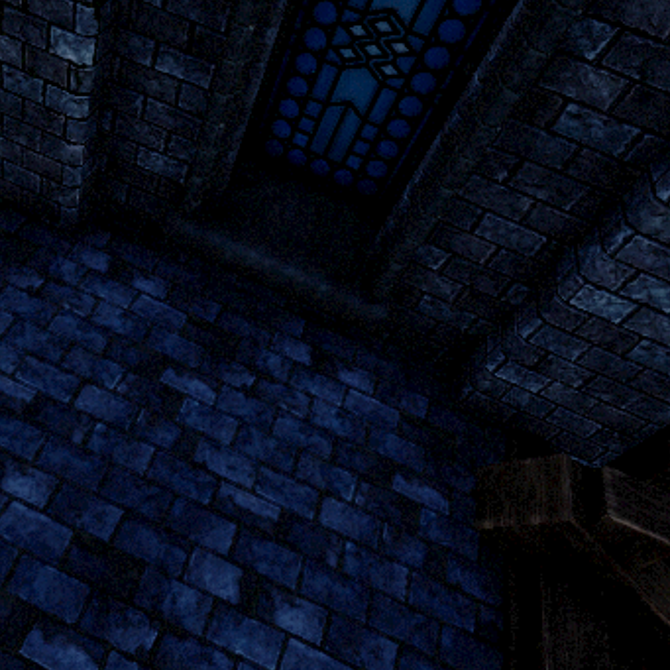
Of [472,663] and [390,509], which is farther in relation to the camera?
[390,509]

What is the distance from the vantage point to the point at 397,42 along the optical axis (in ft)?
11.3

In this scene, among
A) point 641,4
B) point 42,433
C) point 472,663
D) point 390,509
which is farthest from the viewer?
point 390,509

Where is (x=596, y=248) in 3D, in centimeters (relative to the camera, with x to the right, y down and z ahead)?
(130, -47, 347)

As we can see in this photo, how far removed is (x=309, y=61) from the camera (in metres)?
3.61

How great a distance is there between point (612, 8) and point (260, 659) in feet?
10.9

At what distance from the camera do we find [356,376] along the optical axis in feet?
14.3

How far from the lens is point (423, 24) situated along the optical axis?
3.34 meters

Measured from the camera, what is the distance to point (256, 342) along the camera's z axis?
420cm

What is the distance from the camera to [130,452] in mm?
3462

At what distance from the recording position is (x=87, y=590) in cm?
304

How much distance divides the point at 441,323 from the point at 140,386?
6.56 ft

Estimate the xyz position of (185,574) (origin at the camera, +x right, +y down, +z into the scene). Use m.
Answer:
(-0.76, 1.16, 3.26)

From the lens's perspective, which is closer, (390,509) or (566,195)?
(566,195)

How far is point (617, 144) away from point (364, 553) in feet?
8.08

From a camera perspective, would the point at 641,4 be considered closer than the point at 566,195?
Yes

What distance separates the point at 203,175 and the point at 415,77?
1.36 meters

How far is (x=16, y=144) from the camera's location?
3.60 meters

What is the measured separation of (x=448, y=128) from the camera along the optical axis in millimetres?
3276

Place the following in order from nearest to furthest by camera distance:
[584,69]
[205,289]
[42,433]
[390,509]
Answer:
[584,69] → [42,433] → [390,509] → [205,289]

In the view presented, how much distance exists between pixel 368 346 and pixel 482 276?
3.12 ft

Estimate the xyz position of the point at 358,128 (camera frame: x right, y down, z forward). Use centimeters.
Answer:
(14, -131, 390)

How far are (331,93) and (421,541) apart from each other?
8.66 ft
